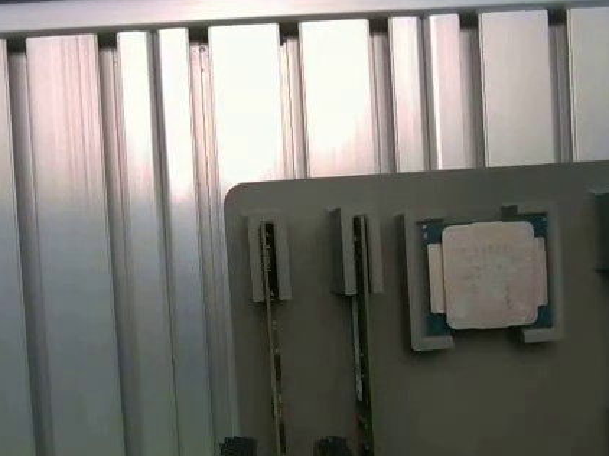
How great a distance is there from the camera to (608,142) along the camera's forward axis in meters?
0.272

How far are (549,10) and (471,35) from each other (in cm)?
3.7

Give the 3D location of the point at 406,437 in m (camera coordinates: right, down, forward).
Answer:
(0.044, 0.091, 0.243)

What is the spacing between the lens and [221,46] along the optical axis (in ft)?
0.840

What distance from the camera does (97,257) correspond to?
0.242 m

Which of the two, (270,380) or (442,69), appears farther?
(442,69)

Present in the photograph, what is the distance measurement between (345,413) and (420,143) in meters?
0.123

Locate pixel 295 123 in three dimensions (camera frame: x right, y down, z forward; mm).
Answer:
(-5, -46, 258)

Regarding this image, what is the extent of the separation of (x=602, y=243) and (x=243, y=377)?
0.543 ft

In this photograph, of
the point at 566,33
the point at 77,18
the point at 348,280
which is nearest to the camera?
the point at 348,280

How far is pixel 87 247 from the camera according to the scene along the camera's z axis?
242 mm

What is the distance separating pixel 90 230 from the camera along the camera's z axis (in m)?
0.243

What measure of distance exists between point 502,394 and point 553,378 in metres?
0.023

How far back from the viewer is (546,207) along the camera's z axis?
0.247m

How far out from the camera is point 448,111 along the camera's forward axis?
0.869 ft

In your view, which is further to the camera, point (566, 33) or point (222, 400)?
point (566, 33)

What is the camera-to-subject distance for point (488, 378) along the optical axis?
0.818 ft

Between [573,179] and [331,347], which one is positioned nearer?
[331,347]

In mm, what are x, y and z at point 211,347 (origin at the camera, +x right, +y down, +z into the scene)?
(-41, 52, 245)

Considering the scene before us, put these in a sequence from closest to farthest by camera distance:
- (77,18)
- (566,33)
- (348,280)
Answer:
(348,280)
(77,18)
(566,33)

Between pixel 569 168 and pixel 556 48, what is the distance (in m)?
0.056

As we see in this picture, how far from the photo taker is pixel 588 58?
0.274m

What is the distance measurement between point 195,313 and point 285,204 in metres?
0.062
